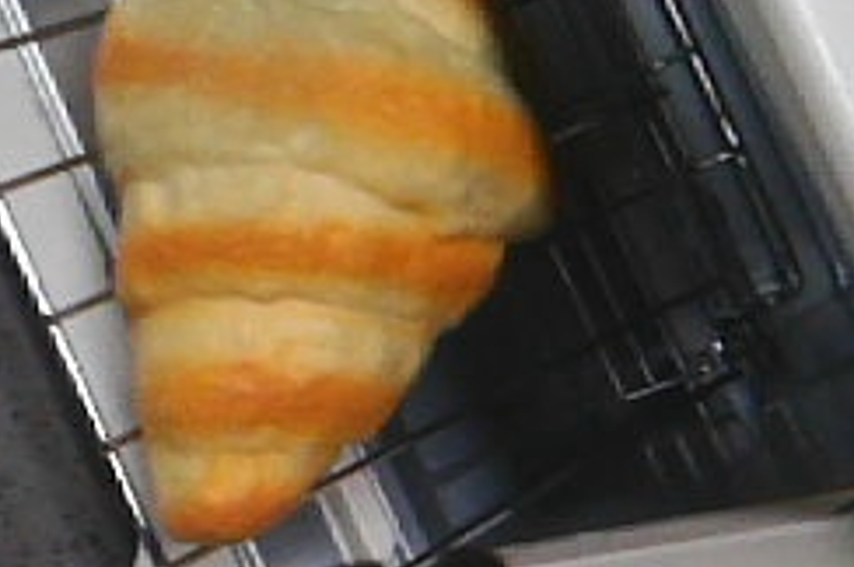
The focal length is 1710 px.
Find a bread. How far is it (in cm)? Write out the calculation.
Pixel: (320, 141)
Edges: (104, 149), (507, 81)
Apparent size = sqrt((507 - 104)^2 + (149 - 81)^2) = 409 px
Actual size ≈ 6.6 cm
Distance = focal length * actual size / apparent size = 1710 * 6.6 / 409 = 27.6 cm
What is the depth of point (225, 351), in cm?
26.8
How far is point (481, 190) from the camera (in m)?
0.277
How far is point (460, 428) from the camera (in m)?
0.367
